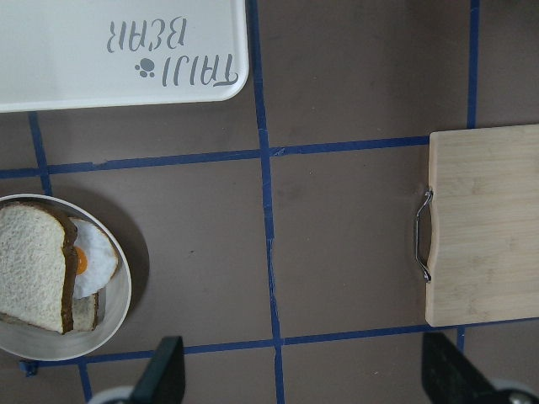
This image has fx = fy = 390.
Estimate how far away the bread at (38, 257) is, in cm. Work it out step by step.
Real size ≈ 13.6 cm
Opposite edges: (38, 203), (38, 326)
Size in pixels = 326 - 203 = 123 px
Distance from the camera = focal length · real size / size in pixels = 390 · 13.6 / 123 = 43.1 cm
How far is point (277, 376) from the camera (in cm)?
49.8
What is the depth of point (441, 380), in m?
0.129
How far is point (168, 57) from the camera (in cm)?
40.6
